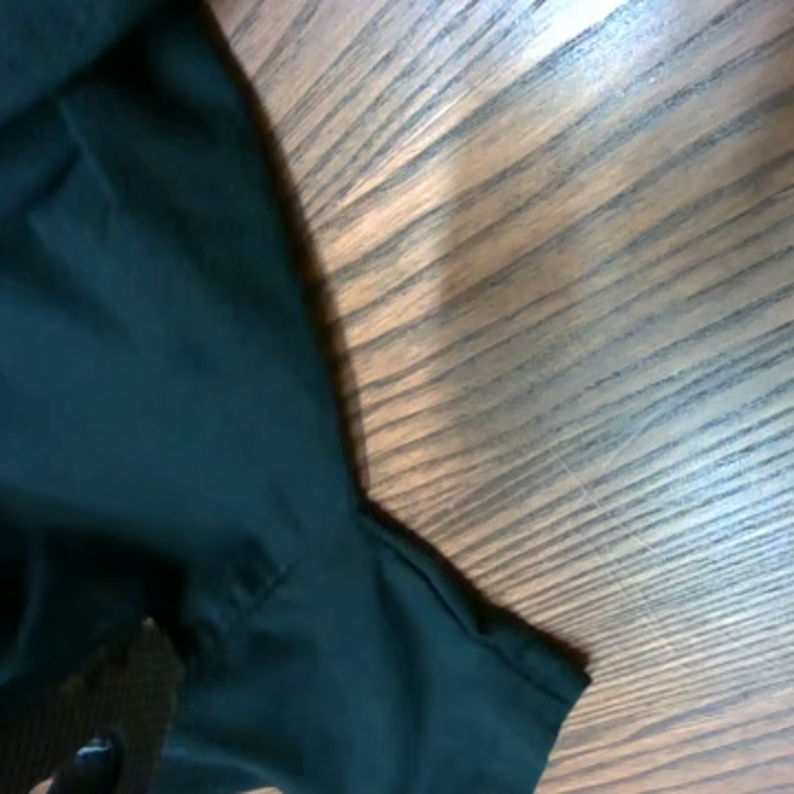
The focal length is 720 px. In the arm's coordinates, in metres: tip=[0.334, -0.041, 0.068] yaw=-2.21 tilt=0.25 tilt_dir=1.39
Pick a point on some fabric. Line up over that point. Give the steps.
Fabric: pixel (78, 466)
Where the gripper would land: (585, 381)
Gap right in the picture ≈ -0.136 m
Gap up in the picture ≈ -0.040 m
Picture right, in the arm's axes = (cos(yaw), sin(yaw)) = (cos(-2.21), sin(-2.21)) = (-0.597, -0.803)
Picture up, in the arm's axes = (-sin(yaw), cos(yaw)) = (0.803, -0.597)
Move = gap right * picture right + gap up * picture up = -0.136 * (-0.597, -0.803) + (-0.040) * (0.803, -0.597) = (0.049, 0.133) m
Target = tip + move = (0.334, -0.041) + (0.049, 0.133) = (0.383, 0.092) m
Distance to move = sqrt(0.049^2 + 0.133^2) = 0.142 m
Lined up to begin with (within 0.02 m)? 0.142 >= 0.02, so no
